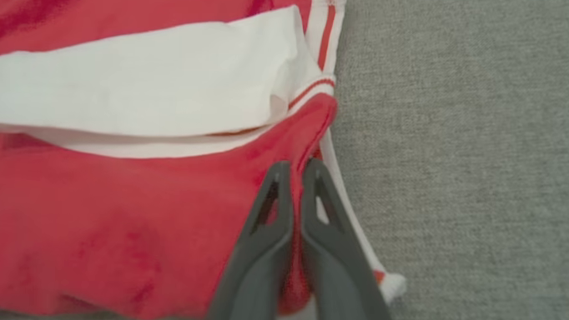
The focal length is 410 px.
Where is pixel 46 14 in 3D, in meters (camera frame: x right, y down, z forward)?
(-0.126, -0.077, 0.210)

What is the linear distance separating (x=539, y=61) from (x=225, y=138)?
0.374 ft

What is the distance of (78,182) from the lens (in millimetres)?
140

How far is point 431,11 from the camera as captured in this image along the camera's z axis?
0.169m

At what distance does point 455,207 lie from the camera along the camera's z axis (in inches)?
4.77

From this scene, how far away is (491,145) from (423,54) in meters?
0.046

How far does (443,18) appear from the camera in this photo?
0.165 meters

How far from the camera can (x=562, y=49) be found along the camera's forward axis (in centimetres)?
14.4

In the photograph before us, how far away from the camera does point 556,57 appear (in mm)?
143

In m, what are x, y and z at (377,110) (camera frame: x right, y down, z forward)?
(0.033, -0.018, 0.146)

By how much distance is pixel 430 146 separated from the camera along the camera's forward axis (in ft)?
0.438

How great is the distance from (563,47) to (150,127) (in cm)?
15.1

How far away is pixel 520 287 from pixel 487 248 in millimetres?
12

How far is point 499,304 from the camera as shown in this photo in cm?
10.6

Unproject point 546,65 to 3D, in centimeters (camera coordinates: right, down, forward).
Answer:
(9.2, -3.3, 14.2)

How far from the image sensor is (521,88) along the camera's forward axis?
13.9 cm
